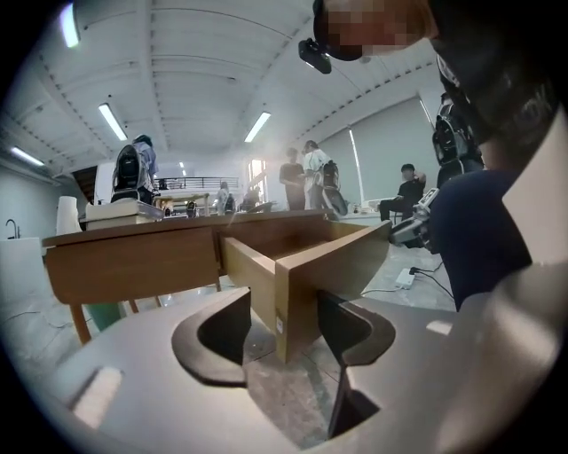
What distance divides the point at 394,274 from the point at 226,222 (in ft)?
3.431

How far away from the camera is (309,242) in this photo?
1.336 ft

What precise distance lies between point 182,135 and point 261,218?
4283 mm

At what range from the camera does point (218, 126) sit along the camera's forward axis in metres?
2.796

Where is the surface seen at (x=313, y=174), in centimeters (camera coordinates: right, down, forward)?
(43.8, -71.4, 183.0)

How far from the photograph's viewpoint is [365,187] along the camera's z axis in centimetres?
276.3

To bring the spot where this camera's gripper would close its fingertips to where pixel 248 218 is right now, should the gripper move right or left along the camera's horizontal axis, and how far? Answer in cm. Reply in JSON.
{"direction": "left", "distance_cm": 8.0}

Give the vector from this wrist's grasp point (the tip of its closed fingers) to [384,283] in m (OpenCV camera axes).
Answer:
(0.607, 0.308, 0.549)

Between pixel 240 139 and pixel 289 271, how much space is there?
4.549 m

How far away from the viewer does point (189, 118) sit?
221.1 cm

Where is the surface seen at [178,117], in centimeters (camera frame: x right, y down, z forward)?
(-233.7, -239.2, 205.6)

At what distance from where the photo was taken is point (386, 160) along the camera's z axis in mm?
2284

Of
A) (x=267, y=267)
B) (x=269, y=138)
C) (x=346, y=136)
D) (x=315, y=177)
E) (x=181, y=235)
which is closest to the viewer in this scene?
(x=267, y=267)

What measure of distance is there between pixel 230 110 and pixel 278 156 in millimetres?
2821

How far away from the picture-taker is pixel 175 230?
0.186m

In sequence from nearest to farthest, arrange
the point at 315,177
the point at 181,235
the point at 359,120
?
the point at 181,235
the point at 315,177
the point at 359,120

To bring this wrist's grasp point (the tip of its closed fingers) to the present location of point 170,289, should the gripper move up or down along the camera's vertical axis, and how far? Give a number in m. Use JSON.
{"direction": "down", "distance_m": 0.070}

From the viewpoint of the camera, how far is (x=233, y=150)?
4.079 metres

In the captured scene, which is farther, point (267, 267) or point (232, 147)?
point (232, 147)

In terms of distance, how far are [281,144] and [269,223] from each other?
4.762m

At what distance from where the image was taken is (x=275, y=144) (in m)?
4.224

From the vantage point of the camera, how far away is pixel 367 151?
2.566m

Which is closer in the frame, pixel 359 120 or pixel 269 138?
pixel 359 120

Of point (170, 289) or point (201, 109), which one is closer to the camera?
point (170, 289)

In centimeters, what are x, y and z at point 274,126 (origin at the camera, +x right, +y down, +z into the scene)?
(-23.2, -268.0, 319.7)

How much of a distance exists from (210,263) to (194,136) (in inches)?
171.67

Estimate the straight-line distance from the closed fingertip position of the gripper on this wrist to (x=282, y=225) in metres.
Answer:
0.241
